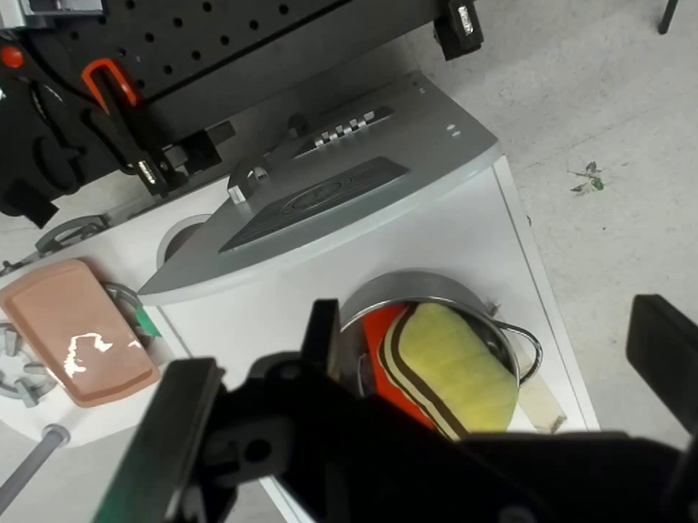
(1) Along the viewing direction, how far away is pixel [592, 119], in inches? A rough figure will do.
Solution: 42 inches
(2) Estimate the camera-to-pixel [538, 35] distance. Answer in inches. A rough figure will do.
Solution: 40 inches
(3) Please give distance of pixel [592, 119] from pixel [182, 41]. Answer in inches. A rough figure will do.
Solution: 36 inches
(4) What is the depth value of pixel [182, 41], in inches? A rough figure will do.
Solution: 16 inches
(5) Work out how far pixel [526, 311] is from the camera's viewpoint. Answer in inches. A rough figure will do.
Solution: 14 inches
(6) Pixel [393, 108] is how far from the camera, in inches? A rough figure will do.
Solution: 25 inches
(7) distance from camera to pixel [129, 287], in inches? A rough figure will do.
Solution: 31 inches
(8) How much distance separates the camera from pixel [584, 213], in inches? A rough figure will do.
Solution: 44 inches
